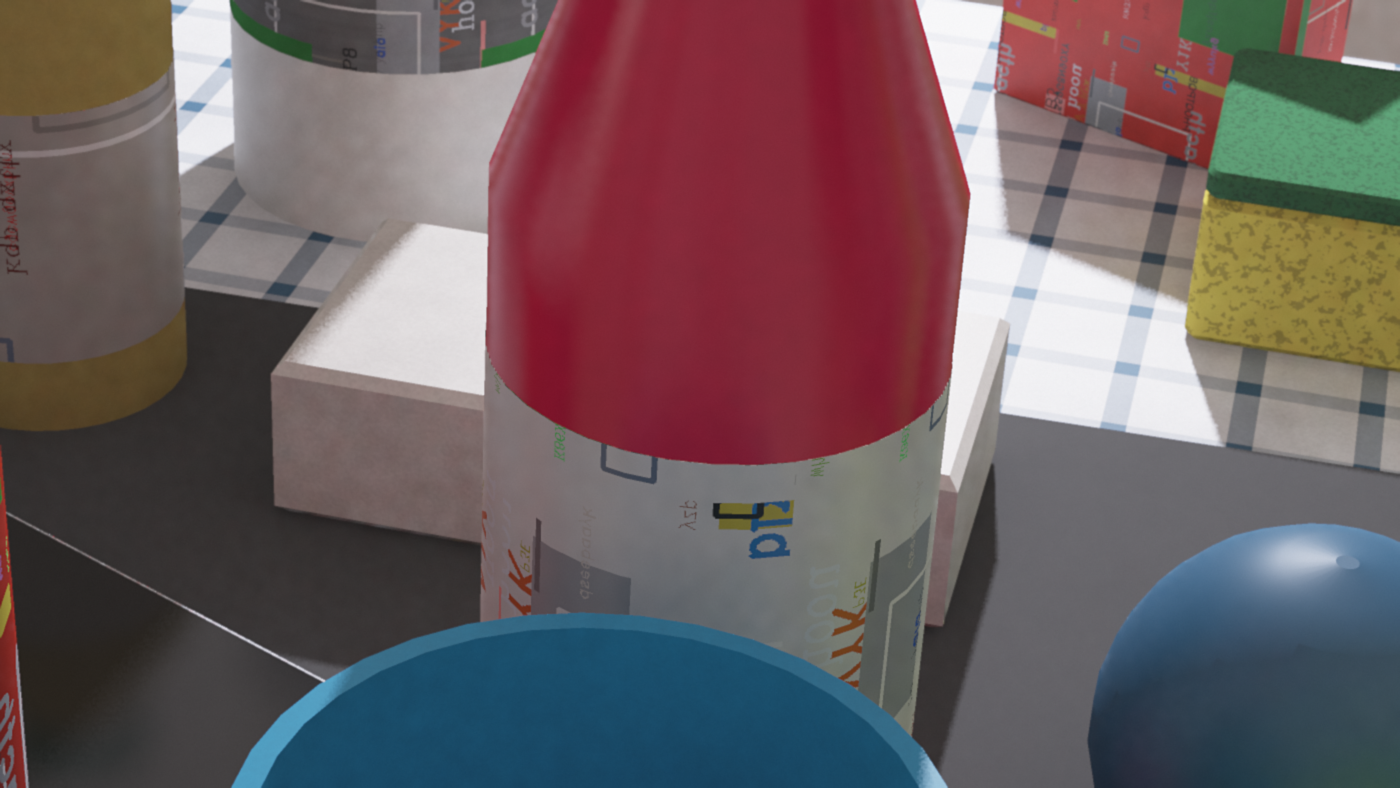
### Which one's nearer, the point at (956, 478) or the point at (619, 759)?
The point at (619, 759)

### closest to cam between the point at (1160, 148) and the point at (327, 662)?
The point at (327, 662)

### What's the distance to the point at (320, 677) from the camera position?
Roughly 50.5 cm

